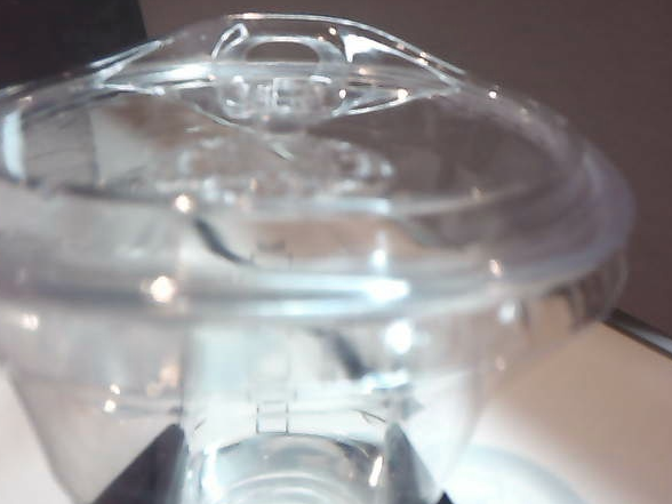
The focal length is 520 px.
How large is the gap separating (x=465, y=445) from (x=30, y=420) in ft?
0.772

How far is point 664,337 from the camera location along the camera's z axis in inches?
11.88

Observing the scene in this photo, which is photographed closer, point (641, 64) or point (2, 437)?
point (641, 64)

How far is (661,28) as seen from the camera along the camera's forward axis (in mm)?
220

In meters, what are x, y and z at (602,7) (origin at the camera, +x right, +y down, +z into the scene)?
(0.122, -0.112, 0.236)

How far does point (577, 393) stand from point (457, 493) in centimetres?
8.9

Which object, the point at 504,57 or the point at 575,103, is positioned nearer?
the point at 575,103

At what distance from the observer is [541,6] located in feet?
0.857

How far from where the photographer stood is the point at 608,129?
0.847 ft

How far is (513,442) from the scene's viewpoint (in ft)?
0.823

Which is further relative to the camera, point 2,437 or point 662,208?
point 2,437

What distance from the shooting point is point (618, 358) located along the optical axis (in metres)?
0.292

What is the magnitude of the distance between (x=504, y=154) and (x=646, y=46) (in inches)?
3.94

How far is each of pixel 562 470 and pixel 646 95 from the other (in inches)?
6.85

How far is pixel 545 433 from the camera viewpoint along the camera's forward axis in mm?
254

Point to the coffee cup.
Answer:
(297, 256)

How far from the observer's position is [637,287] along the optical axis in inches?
11.08

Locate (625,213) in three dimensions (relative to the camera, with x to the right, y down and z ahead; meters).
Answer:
(0.151, -0.020, 0.272)
